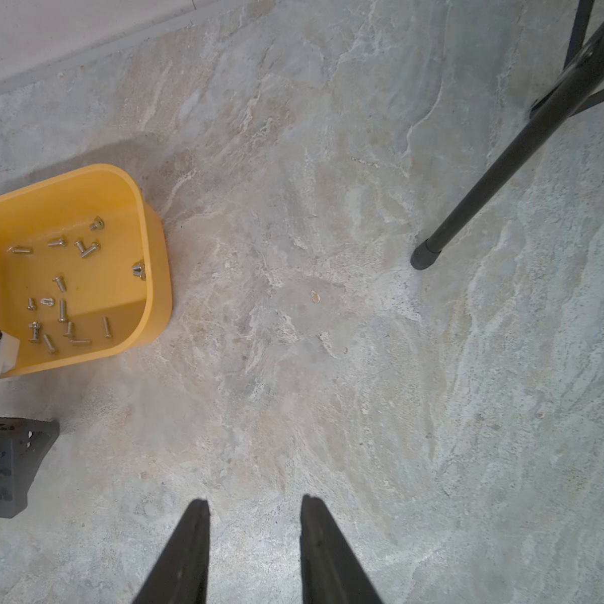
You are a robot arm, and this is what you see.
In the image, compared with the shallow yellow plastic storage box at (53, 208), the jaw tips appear lower.
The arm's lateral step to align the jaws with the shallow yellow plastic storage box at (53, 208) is 21.8 centimeters left.
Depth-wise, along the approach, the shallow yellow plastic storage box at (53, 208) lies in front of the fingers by 30.8 centimeters.
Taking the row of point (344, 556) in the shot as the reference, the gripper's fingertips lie above it.
